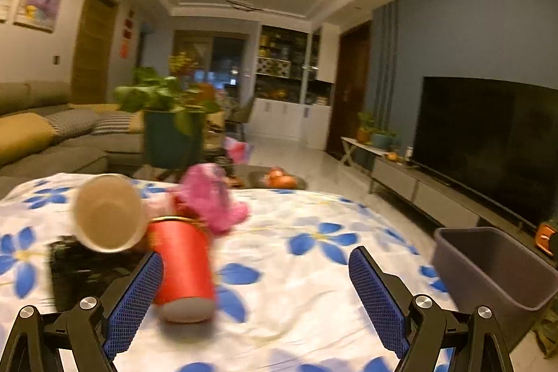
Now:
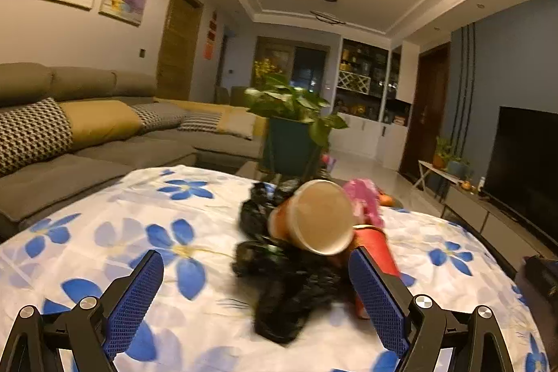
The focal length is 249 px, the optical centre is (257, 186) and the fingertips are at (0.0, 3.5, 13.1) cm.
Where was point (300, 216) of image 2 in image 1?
[80, 214]
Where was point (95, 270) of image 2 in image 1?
out of view
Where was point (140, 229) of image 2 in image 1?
out of view
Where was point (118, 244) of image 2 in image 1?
out of view
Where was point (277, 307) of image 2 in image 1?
[65, 305]
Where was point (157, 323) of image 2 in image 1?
out of view
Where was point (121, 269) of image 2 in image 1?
out of view
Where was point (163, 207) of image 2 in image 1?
[21, 217]
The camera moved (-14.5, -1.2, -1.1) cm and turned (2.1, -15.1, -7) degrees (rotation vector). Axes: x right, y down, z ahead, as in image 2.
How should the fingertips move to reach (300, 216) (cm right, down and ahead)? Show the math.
Match in image 1: (80, 214)
Lens distortion: too large to triangulate
Depth ≈ 22.8 cm
Right of the camera ≈ 3.9 cm
Down from the camera ≈ 2.9 cm
From the fingertips = (right, down, depth) - fingertips = (3.9, 2.9, 22.8) - (0.0, 3.5, 13.1) = (3.9, -0.6, 9.7) cm
Between the fingers? no
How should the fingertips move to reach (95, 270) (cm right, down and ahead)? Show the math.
Match in image 1: out of view, so can't triangulate
Depth ≈ 18.9 cm
Right of the camera ≈ -15.4 cm
Down from the camera ≈ 8.1 cm
From the fingertips = (right, down, depth) - fingertips = (-15.4, 8.1, 18.9) - (0.0, 3.5, 13.1) = (-15.4, 4.6, 5.8) cm
Between the fingers? no
